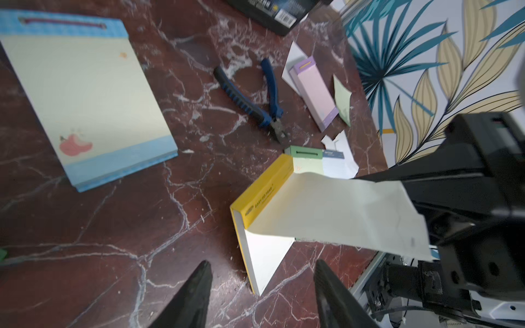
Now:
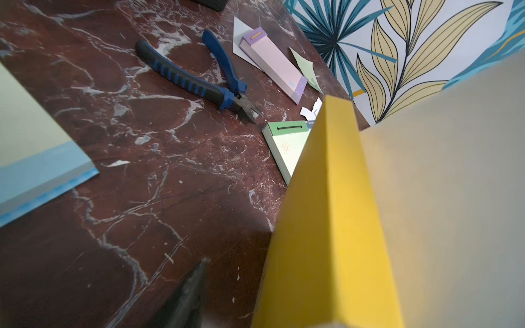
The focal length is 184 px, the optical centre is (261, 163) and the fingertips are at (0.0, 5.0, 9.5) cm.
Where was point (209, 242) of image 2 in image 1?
[226, 218]
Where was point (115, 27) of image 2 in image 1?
[204, 50]
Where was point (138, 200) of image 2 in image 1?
[194, 178]
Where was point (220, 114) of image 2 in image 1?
[257, 129]
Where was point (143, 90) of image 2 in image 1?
[211, 102]
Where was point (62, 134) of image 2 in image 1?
[166, 126]
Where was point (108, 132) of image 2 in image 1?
[186, 129]
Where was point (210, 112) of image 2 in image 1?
[251, 127]
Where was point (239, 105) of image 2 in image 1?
[273, 127]
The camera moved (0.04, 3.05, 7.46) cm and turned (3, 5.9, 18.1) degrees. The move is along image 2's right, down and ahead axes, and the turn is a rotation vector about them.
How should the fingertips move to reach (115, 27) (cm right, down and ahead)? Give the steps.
Same point in image 1: (204, 50)
Lens distortion: small
Corrected for the turn = (204, 50) rotated by (-3, -5.9, -18.1) degrees = (153, 84)
Disparity in y = 84 - 27 = 57 px
Pixels from centre = 84 - 163 = -79 px
Depth = (focal length * move down - pixels from centre * move ahead) / disparity = (184 * 3.05 - (-79) * 7.46) / 57 = (561.2 - (-589.34)) / 57 = 1150.54 / 57 = 20.2 cm
Right of the camera ~ -16.1 cm
Down from the camera ~ -14.0 cm
From the fingertips = (right, down, depth) - fingertips = (-16.1, -14.0, 20.2) - (0.0, 5.0, 9.5) = (-16.1, -19.0, 10.7) cm
If I closed now, would that point be between the fingertips? no
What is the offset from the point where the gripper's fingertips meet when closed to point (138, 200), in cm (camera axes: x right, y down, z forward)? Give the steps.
Same point in image 1: (194, 178)
Lens distortion: small
Corrected for the turn = (194, 178) rotated by (-3, -5.9, -18.1) degrees = (181, 213)
Disparity in x = 181 - 138 = 43 px
Pixels from centre = 181 - 261 = -80 px
Depth = (focal length * move right - pixels from centre * move ahead) / disparity = (184 * 0.04 - (-80) * 7.46) / 43 = (7.36 - (-596.8)) / 43 = 604.16 / 43 = 14.1 cm
Right of the camera ~ -9.5 cm
Down from the camera ~ 2.6 cm
From the fingertips = (right, down, depth) - fingertips = (-9.5, 2.6, 14.1) - (0.0, 5.0, 9.5) = (-9.5, -2.4, 4.6) cm
If I closed now, would that point be between the fingertips? no
